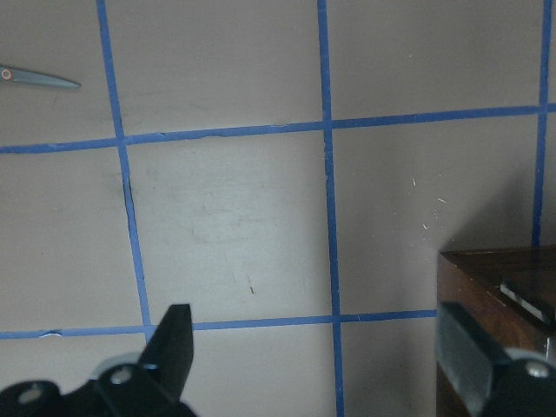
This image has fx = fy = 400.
- If you measured straight from the spot at (249, 248) to the spot at (238, 385) with a ruler, what would you get? Answer in a sentence.
- The Euclidean distance from the spot at (249, 248) to the spot at (238, 385) measures 6.9 inches.
- Range to the spot at (321, 143)? Answer in a sentence.
- The camera sees the spot at (321, 143) at a depth of 18.1 inches.
- Using depth, how far is the spot at (229, 175) from the spot at (476, 145)? Answer in a sentence.
- The spot at (229, 175) and the spot at (476, 145) are 11.2 inches apart.
- Guess how far the spot at (476, 145) is from the lens. Answer in a sentence.
- Along the camera's viewing axis, the spot at (476, 145) is 18.0 inches out.
- I need to know if the spot at (238, 385) is closer than 10 inches to the camera.
- no
- distance camera the spot at (249, 248)
Answer in a sentence.
- The camera is separated from the spot at (249, 248) by 18.8 inches.
- Distance from the spot at (321, 143) to the spot at (420, 235)? Reply in plain English.
- Straight-line distance, the spot at (420, 235) to the spot at (321, 143): 6.3 inches.
- camera to the spot at (229, 175) distance pls
Answer in a sentence.
- The distance from the camera to the spot at (229, 175) comes out to 18.4 inches.
